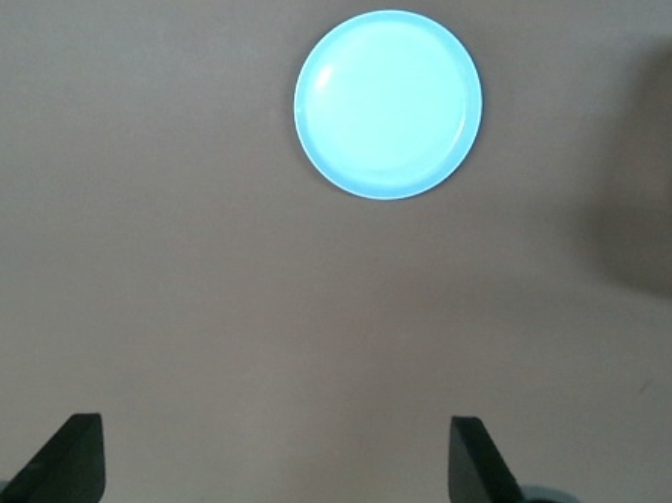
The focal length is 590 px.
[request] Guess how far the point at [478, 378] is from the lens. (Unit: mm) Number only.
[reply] 662
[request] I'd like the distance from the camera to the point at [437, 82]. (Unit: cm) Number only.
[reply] 58
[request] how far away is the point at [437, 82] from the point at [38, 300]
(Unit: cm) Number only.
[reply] 51
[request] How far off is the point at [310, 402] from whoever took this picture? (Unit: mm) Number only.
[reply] 681
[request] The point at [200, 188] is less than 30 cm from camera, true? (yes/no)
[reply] No.
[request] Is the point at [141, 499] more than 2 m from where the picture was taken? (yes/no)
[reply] No.
